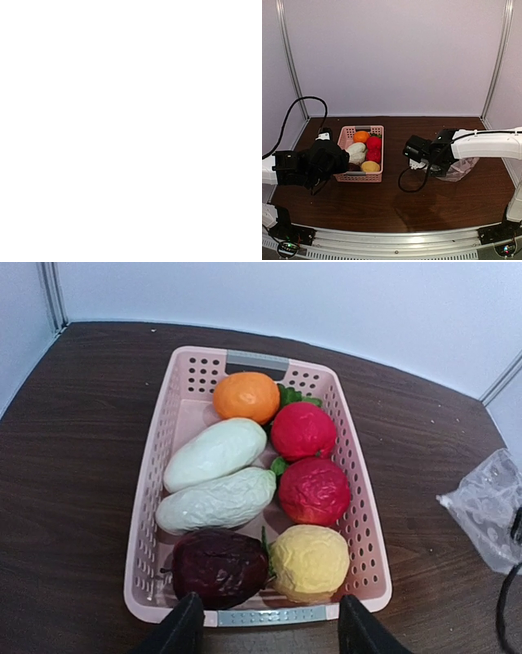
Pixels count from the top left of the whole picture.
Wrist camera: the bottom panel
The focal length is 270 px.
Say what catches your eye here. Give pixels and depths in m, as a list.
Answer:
- table (82,467): 0.278 m
- basket (144,541): 0.201 m

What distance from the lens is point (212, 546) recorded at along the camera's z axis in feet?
0.663

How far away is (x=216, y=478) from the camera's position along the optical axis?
0.876ft

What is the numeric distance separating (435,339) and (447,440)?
0.854 ft

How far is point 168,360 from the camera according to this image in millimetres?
408

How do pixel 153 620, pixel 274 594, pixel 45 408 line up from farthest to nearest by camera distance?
pixel 45 408 > pixel 274 594 > pixel 153 620

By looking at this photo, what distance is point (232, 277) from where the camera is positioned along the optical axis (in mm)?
429

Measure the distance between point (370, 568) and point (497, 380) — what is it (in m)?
0.799

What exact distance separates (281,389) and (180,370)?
13.2 cm

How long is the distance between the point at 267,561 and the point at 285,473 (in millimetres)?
94

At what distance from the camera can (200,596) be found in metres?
0.186

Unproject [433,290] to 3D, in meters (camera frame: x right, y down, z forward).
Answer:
(0.352, -0.374, 0.428)

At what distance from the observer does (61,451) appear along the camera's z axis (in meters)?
0.280

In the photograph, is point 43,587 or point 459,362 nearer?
point 43,587

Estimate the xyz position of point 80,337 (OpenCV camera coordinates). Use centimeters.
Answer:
(-35.8, -24.8, 40.2)

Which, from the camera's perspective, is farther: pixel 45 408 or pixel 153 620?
pixel 45 408

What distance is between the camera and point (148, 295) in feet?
1.443

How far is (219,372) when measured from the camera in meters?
0.331
